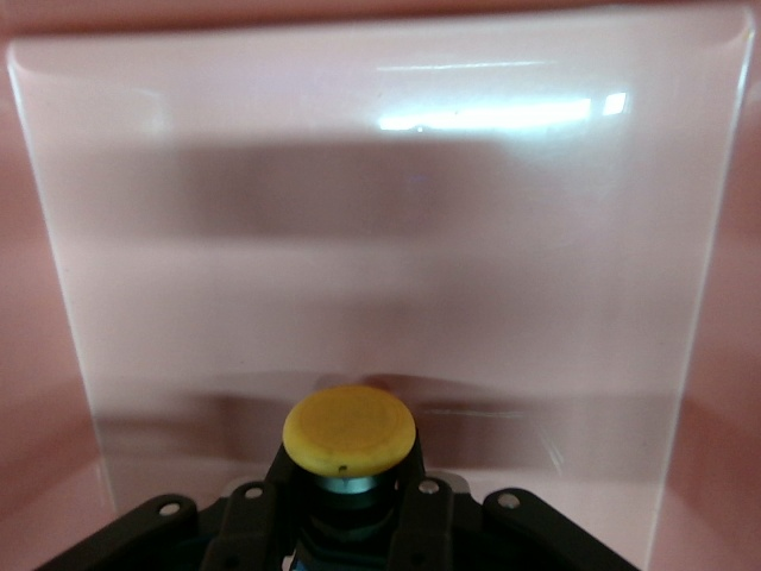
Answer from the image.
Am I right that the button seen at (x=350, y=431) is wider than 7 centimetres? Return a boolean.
false
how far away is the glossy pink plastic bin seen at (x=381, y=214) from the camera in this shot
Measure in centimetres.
about 14.6 centimetres
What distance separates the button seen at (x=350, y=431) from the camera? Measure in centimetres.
about 13.7 centimetres
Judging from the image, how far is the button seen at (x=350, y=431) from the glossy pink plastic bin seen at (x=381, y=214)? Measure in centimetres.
about 6.7 centimetres
